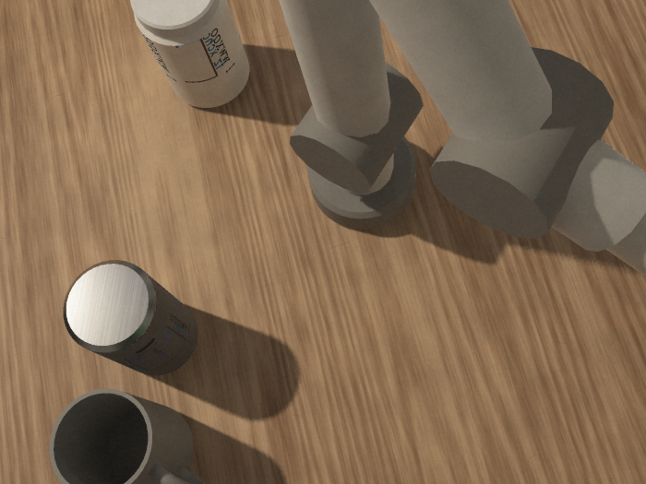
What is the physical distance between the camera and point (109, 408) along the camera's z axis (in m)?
0.570

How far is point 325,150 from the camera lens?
0.526 metres

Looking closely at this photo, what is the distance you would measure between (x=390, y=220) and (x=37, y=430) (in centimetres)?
34.1

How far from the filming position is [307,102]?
69.1 cm

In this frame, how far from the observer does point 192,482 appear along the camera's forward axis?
0.565 m

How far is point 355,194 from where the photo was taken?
0.619 m

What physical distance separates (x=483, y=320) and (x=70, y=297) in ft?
1.053

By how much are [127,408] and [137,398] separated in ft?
0.269

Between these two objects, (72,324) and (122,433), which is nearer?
(72,324)

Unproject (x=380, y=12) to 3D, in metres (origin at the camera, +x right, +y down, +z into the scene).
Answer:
(0.026, -0.104, 0.334)

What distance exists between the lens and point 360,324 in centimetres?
62.2

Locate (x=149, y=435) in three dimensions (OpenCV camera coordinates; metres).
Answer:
(-0.116, 0.130, 0.505)

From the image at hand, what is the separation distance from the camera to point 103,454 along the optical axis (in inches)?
23.41

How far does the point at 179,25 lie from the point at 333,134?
16.2 centimetres

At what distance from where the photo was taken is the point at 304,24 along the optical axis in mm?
404

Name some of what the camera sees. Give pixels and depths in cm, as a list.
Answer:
- jar (190, 30): 58.5 cm
- mug (117, 448): 60.6 cm
- can (129, 318): 51.5 cm
